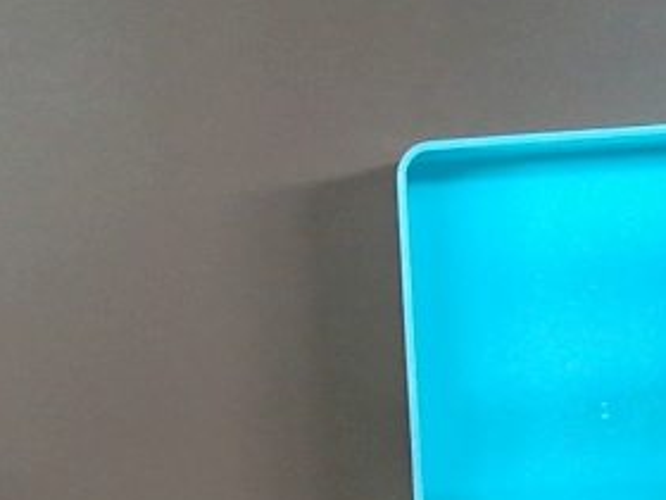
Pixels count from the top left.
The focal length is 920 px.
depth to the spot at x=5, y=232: 516 mm.
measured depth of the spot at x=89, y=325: 521 mm.
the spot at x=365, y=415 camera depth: 529 mm.
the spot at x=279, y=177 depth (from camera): 515 mm.
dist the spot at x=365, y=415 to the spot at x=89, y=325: 167 mm.
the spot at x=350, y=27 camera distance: 508 mm.
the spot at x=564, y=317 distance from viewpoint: 525 mm.
